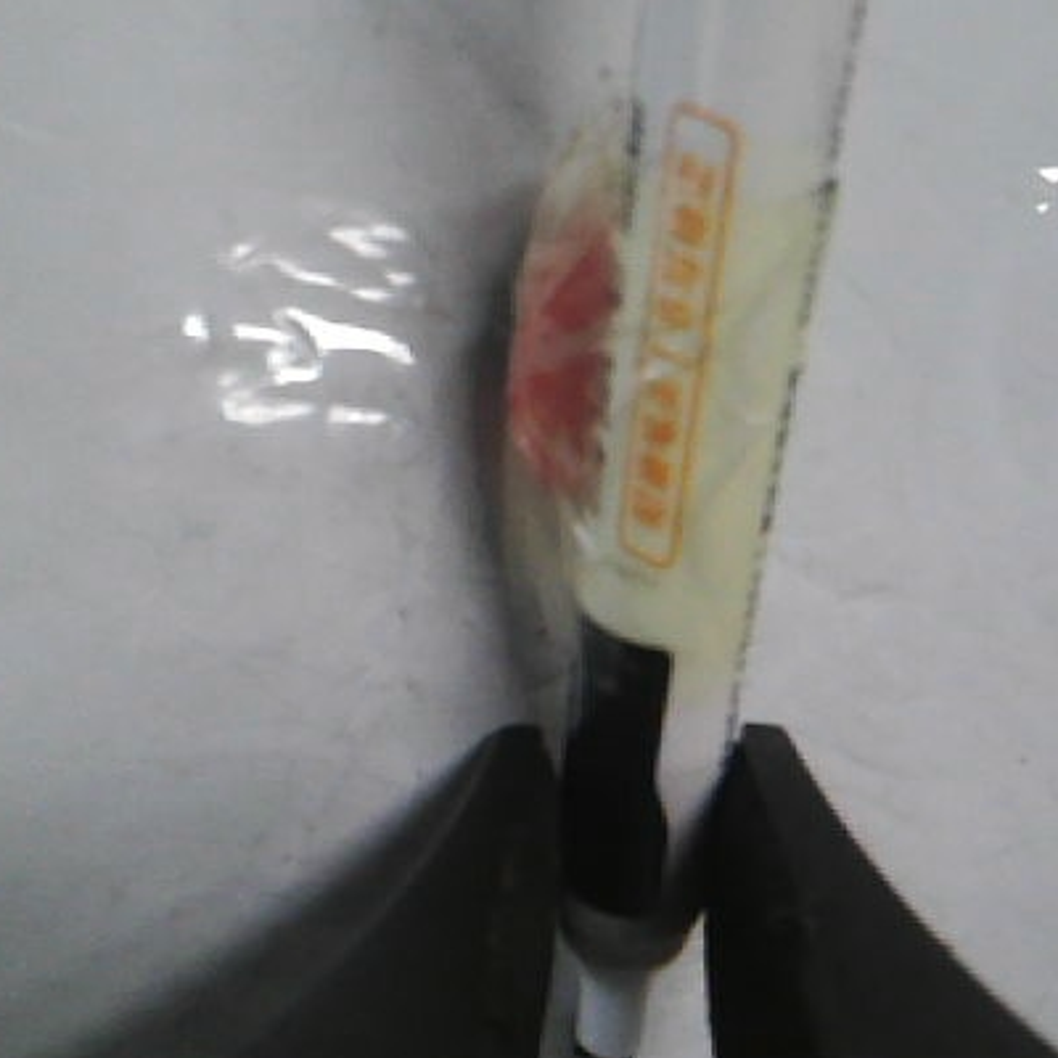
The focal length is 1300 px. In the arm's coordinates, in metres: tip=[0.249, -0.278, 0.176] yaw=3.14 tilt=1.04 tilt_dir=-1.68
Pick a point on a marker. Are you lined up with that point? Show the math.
Marker: pixel (678, 480)
Going straight down, the gripper lands at: (637, 823)
Gap right in the picture ~ -0.007 m (measured parallel to the ground, though from here the point appears right of the landing spot)
Gap up in the picture ~ 0.005 m
Picture right, in the arm's axes = (cos(yaw), sin(yaw)) = (cos(3.14), sin(3.14)) = (-1.000, 0.002)
Picture up, in the arm's axes = (-sin(yaw), cos(yaw)) = (-0.002, -1.000)
Move = gap right * picture right + gap up * picture up = -0.007 * (-1.000, 0.002) + 0.005 * (-0.002, -1.000) = (0.007, -0.005) m
Target = tip + move = (0.249, -0.278) + (0.007, -0.005) = (0.256, -0.283) m
Length of the move = sqrt(0.007**2 + (-0.005)**2) = 0.009 m
Lined up (within 0.02 m)? 0.009 < 0.02, so yes
